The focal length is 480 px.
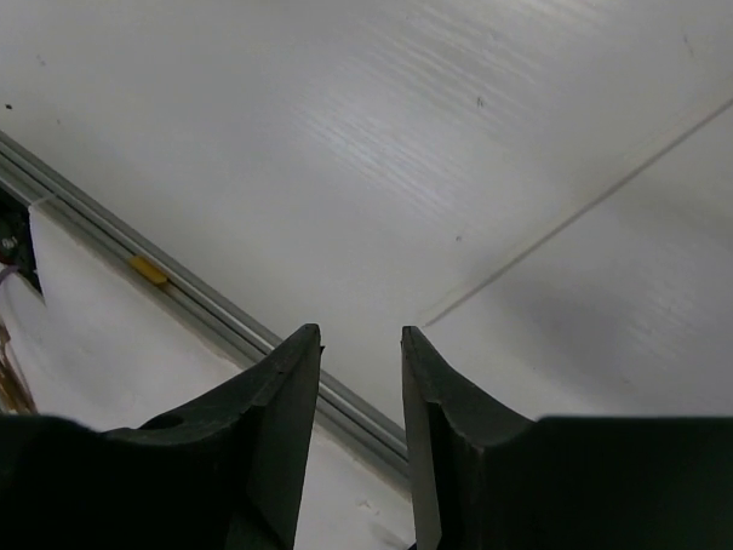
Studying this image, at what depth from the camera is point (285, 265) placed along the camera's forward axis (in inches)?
11.50

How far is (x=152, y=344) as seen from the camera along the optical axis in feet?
1.321

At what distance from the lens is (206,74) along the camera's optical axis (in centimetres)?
25.8

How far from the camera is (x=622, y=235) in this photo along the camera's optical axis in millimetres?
188

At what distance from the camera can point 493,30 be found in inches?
7.08

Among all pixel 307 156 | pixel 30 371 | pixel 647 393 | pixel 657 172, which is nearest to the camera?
pixel 657 172

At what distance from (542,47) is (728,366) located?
0.487 ft

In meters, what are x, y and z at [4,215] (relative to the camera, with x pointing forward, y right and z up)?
(0.430, -0.326, 0.054)

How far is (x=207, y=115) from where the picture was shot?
270mm

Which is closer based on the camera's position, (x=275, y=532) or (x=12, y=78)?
(x=275, y=532)

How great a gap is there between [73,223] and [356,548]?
1.146ft

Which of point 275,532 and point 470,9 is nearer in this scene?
point 275,532

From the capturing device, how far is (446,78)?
0.196m

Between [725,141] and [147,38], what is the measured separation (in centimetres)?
28.4

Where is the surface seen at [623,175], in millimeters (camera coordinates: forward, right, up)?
(179, 99, 38)

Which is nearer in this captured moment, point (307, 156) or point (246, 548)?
point (246, 548)

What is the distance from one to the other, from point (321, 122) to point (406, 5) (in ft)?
0.223

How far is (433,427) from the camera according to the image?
0.236ft

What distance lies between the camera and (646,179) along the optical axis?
17.6 centimetres

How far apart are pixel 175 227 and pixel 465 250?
0.683 feet

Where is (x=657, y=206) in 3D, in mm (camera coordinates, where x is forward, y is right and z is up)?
(178, 111, 26)

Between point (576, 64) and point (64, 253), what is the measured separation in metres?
0.415

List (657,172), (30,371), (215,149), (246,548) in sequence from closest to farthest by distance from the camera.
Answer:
1. (246,548)
2. (657,172)
3. (215,149)
4. (30,371)
